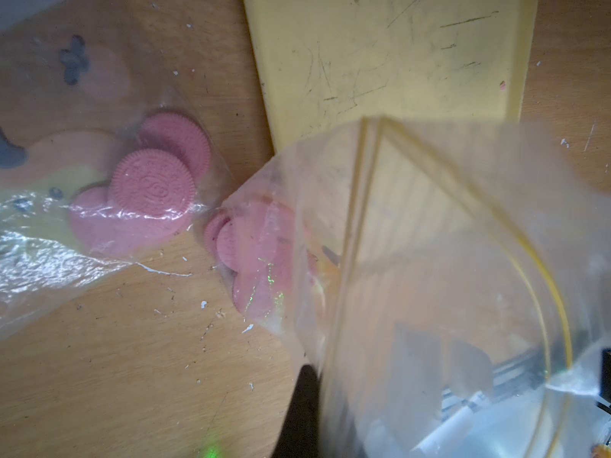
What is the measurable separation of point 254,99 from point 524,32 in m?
0.24

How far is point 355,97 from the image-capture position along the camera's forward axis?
19.2cm

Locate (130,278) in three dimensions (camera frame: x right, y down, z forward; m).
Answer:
(-0.128, 0.034, 0.190)

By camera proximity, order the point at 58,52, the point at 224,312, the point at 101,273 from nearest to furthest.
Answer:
the point at 58,52
the point at 101,273
the point at 224,312

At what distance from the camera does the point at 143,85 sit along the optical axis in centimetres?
15.5

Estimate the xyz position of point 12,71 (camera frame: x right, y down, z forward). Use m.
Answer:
(-0.151, -0.076, 0.137)

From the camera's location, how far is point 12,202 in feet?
0.49

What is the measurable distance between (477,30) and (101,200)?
29.9 centimetres

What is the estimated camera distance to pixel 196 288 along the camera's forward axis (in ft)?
0.68

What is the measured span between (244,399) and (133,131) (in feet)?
0.80

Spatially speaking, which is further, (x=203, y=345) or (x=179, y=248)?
(x=203, y=345)

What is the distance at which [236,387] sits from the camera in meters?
0.25

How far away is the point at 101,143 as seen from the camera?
0.516 feet

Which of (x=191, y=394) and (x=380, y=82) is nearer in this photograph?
(x=380, y=82)

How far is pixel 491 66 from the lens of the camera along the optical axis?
218mm

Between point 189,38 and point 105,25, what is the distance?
42 mm

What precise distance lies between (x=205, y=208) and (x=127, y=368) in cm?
14.4

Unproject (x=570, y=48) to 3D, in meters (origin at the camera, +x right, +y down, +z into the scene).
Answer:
(0.252, -0.161, 0.238)

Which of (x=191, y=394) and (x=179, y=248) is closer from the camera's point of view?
(x=179, y=248)

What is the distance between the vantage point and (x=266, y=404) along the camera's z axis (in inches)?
10.76

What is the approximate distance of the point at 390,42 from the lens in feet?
0.61

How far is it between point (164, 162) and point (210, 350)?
0.15 meters

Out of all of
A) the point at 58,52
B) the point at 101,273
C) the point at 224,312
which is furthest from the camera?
the point at 224,312
